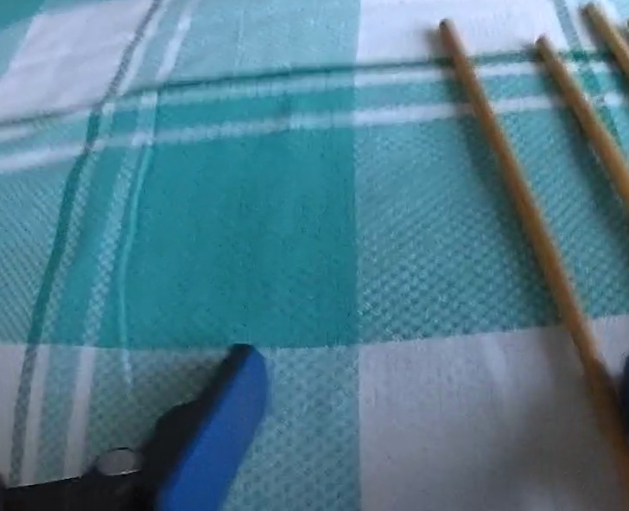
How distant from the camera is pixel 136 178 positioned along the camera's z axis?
0.166 meters

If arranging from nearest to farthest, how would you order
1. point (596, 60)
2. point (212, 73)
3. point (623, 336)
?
point (623, 336)
point (596, 60)
point (212, 73)

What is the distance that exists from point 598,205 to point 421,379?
0.224 ft

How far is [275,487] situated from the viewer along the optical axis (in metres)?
0.113

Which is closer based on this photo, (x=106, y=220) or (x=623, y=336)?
(x=623, y=336)

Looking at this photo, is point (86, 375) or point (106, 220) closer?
point (86, 375)

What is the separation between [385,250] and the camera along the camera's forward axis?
13.7 cm

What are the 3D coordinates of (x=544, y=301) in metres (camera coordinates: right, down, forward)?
(0.055, 0.012, 0.121)

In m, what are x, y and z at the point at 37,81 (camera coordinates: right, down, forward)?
(-0.129, -0.072, 0.209)

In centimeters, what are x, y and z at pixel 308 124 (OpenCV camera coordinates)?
(-0.3, -4.0, 16.4)

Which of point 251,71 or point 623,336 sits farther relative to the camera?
point 251,71

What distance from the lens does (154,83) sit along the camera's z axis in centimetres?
18.9

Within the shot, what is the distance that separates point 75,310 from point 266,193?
0.220 ft

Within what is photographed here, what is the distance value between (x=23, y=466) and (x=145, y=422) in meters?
0.043

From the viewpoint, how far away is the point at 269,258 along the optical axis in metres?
0.142

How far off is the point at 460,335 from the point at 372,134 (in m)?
0.068

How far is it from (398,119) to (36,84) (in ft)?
0.540

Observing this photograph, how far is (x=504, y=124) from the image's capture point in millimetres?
149

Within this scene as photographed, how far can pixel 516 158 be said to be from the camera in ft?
0.461

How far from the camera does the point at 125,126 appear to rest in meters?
0.180

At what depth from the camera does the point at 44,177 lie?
0.576ft

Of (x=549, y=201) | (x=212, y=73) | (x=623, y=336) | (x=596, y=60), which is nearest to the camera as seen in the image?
(x=623, y=336)

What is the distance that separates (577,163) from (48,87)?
0.209 m
